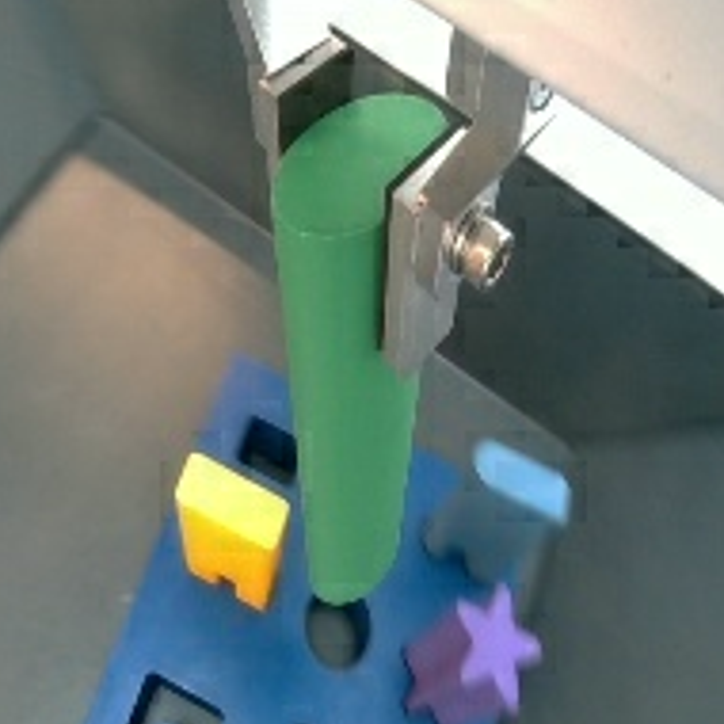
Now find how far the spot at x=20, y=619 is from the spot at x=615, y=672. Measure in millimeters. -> about 398 mm
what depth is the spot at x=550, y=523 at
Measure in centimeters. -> about 32.5 cm
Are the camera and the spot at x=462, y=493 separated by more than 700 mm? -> no
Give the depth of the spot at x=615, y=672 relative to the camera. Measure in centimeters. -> about 39.2 cm
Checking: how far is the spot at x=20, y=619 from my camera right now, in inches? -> about 15.0 in
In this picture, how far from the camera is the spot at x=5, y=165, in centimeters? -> about 49.5 cm
